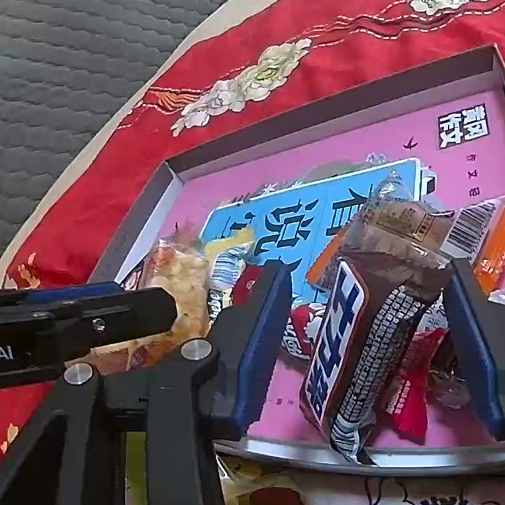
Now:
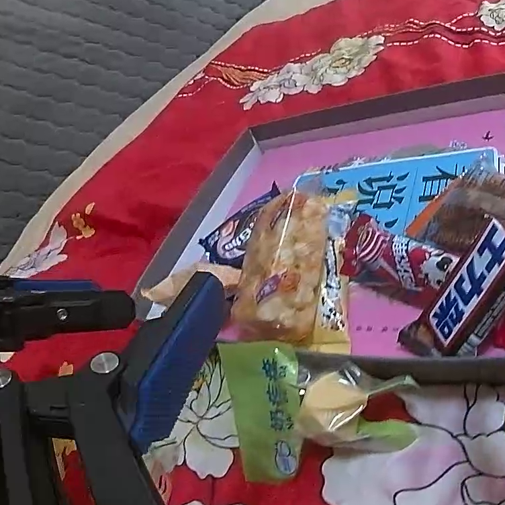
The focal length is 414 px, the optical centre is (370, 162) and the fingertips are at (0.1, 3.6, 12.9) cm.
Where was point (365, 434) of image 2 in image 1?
out of view
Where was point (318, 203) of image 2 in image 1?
[194, 253]
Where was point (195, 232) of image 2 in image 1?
[113, 282]
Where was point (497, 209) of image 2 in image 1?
[398, 249]
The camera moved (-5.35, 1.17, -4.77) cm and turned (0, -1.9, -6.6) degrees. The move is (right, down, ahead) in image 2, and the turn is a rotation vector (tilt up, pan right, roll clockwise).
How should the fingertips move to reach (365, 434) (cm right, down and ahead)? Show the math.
In image 1: out of view, so can't triangulate
Depth by eye ≈ 14.8 cm
Right of the camera ≈ -0.2 cm
Down from the camera ≈ 11.5 cm
Offset = (right, down, depth) - fingertips = (-0.2, 11.5, 14.8) - (0.1, 3.6, 12.9) = (-0.3, 7.9, 1.9) cm
Is that point where the fingertips would close? no
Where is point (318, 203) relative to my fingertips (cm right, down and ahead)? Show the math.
In image 1: (194, 253)
Lens distortion: too large to triangulate
Depth by eye ≈ 23.3 cm
Right of the camera = (x - centre x) * depth / focal length = (318 - 370) * 23.3 / 414 = -2.9 cm
Down from the camera = (y - centre y) * depth / focal length = (203 - 162) * 23.3 / 414 = 2.3 cm
Offset = (right, down, depth) - fingertips = (-2.9, 2.3, 23.3) - (0.1, 3.6, 12.9) = (-3.0, -1.3, 10.4) cm
Is that point where the fingertips would close? no
